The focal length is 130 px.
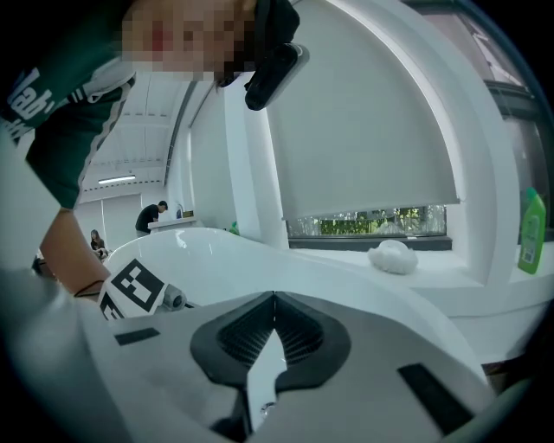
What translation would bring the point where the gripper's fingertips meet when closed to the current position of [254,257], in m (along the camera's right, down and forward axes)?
(-0.080, 0.080, 0.396)

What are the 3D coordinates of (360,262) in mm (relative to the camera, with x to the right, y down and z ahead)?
(316, 147, 436)

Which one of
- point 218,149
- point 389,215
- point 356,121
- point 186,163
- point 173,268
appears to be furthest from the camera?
point 186,163

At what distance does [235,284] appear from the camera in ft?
1.944

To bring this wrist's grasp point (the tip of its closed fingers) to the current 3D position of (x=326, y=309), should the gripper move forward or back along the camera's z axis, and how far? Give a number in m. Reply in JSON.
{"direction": "back", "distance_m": 0.033}

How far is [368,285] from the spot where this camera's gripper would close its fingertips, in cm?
21.2

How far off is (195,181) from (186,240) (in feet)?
4.069

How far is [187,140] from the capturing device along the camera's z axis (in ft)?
5.496

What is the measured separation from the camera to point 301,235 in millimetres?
851

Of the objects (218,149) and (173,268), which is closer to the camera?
(173,268)

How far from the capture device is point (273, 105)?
0.611 meters

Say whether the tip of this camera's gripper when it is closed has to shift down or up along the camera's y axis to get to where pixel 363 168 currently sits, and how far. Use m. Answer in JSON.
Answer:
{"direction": "up", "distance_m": 0.255}

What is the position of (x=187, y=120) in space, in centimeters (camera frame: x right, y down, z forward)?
(-148.9, -171.6, 158.7)

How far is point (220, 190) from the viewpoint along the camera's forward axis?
1.142 meters

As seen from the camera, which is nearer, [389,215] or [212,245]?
[389,215]

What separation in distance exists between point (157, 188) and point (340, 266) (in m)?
5.860

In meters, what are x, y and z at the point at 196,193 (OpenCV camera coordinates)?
(-1.102, -0.418, 1.617)

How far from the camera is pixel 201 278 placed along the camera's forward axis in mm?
666

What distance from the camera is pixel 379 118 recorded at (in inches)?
12.50

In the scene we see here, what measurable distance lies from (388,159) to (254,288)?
2.321 feet

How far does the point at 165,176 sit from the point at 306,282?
5.170 m

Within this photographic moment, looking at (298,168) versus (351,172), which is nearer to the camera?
(351,172)

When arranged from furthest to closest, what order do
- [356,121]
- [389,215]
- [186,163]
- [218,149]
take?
[186,163] > [218,149] > [389,215] > [356,121]

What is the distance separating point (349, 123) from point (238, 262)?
759 mm

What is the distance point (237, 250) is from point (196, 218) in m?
0.933

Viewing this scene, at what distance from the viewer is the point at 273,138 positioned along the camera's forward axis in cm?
65.4

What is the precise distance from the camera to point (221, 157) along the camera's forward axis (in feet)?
3.474
